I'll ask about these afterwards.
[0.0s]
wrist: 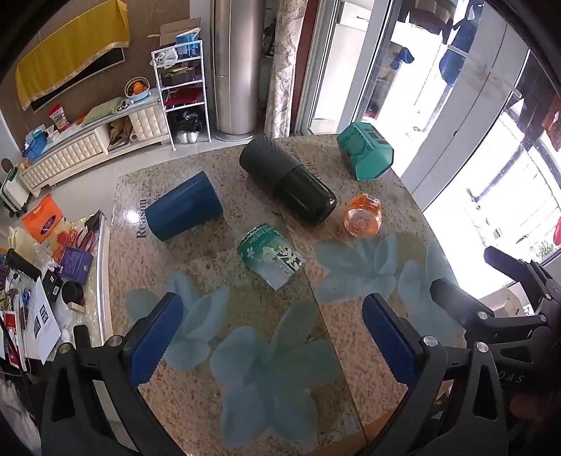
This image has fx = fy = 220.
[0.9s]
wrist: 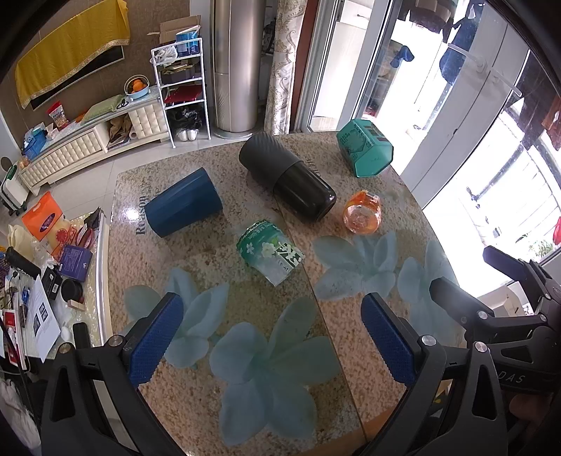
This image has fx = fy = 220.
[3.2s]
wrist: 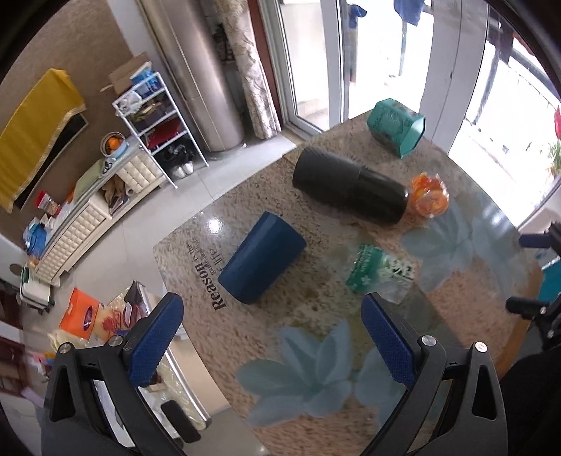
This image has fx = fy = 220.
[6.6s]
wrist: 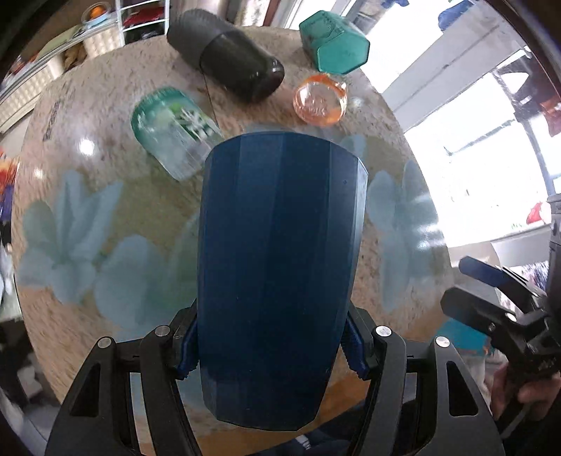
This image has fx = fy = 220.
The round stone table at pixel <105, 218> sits 17 cm from the camera.
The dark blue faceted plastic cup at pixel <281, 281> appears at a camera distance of 6 cm.
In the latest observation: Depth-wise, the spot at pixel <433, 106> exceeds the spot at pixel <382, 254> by 19 cm.
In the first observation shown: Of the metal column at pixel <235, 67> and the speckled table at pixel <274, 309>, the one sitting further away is the metal column.
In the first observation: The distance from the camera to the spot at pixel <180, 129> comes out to 145 cm.
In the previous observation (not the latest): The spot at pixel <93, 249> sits 143 cm from the camera.
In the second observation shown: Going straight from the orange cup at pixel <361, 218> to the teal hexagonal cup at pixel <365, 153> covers 14 cm.
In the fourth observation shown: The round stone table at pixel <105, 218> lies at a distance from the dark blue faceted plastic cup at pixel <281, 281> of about 21 cm.
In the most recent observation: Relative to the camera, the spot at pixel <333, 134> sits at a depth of 27 cm.
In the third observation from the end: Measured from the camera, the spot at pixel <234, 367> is 25 cm away.
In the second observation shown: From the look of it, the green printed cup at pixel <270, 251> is 27 cm from the camera.
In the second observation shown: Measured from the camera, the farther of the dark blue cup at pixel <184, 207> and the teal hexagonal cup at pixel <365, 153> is the teal hexagonal cup.
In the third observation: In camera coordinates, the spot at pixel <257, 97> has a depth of 123 cm.
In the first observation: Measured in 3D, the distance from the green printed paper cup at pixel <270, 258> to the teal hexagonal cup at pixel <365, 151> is 28 cm.
